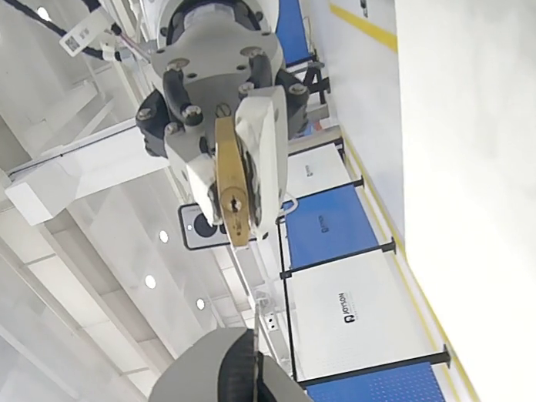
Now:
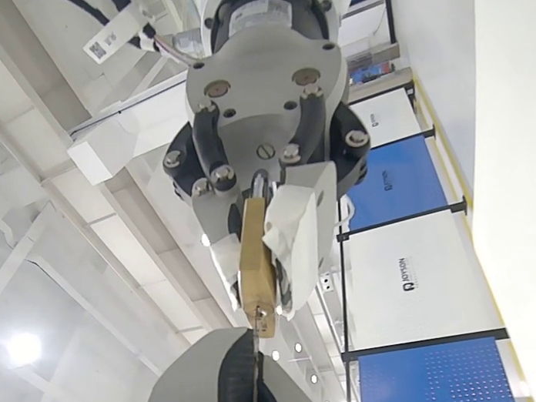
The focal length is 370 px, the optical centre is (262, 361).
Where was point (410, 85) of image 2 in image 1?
[339, 140]
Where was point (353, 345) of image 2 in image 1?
[301, 377]
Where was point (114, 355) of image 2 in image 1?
[52, 400]
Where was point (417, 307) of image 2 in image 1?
[359, 338]
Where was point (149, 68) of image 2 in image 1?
[92, 117]
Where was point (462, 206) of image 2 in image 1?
[392, 246]
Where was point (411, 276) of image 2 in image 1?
[351, 309]
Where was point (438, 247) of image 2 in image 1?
[372, 283]
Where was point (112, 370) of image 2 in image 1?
out of view
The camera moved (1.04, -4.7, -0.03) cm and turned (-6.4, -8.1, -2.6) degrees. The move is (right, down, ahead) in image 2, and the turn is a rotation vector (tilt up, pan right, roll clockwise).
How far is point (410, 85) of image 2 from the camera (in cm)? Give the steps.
Same point in image 1: (339, 140)
Lens distortion: too large to triangulate
Depth ≈ 432.7 cm
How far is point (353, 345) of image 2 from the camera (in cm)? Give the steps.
Same point in image 1: (301, 377)
Lens distortion: small
With the camera's turn undone = (301, 377) rotated by (6.4, 8.1, 2.6) degrees = (355, 338)
Shift in y = 338 - 345 = -7 px, too small to triangulate
Depth ≈ 277.1 cm
